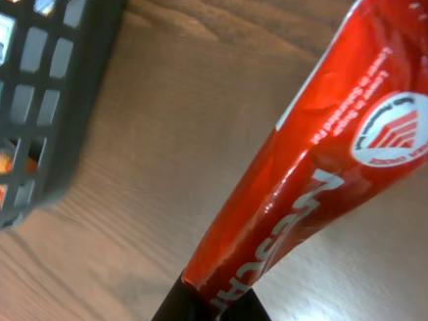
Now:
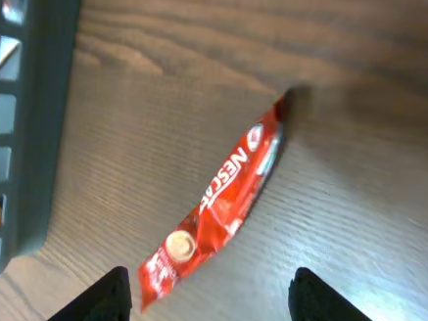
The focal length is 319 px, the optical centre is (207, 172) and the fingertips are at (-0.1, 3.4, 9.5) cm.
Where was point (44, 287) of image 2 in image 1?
[58, 241]
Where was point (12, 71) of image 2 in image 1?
[74, 19]
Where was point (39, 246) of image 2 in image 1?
[58, 200]
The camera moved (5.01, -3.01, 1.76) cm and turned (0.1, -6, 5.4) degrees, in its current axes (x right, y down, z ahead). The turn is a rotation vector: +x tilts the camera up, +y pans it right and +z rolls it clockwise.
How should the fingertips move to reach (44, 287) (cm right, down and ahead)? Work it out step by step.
Same point in image 1: (58, 241)
Lens distortion: small
Corrected for the turn = (58, 241) rotated by (-0.1, 6, -5.4) degrees = (104, 250)
Parallax in x = 104 − 44 = 60 px
Pixels from centre = 104 − 207 = -103 px
Depth = (focal length × move right − pixels from centre × move ahead) / parallax = (319 × 5.01 − (-103) × 1.76) / 60 = (1598.19 − (-181.28)) / 60 = 1779.47 / 60 = 29.7 cm
Right of the camera ≈ -15.3 cm
Down from the camera ≈ 10.8 cm
From the fingertips = (right, down, depth) − fingertips = (-15.3, 10.8, 29.7) − (-0.1, 3.4, 9.5) = (-15.2, 7.4, 20.2) cm
Would the fingertips close on that exact spot? no
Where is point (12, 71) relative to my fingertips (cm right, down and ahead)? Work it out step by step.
Same point in image 1: (74, 19)
Lens distortion: small
Corrected for the turn = (74, 19) rotated by (-0.1, 6, -5.4) degrees = (99, 37)
Parallax in x = 99 − 12 = 87 px
Pixels from centre = 99 − 207 = -108 px
Depth = (focal length × move right − pixels from centre × move ahead) / parallax = (319 × 5.01 − (-108) × 1.76) / 87 = (1598.19 − (-190.08)) / 87 = 1788.27 / 87 = 20.6 cm
Right of the camera = (x − centre x) × depth / focal length = (12 − 207) × 20.6 / 319 = -12.6 cm
Down from the camera = (y − centre y) × depth / focal length = (71 − 172) × 20.6 / 319 = -6.5 cm
From the fingertips = (right, down, depth) − fingertips = (-12.6, -6.5, 20.6) − (-0.1, 3.4, 9.5) = (-12.5, -9.9, 11.1) cm
Would the fingertips close on that exact spot? no
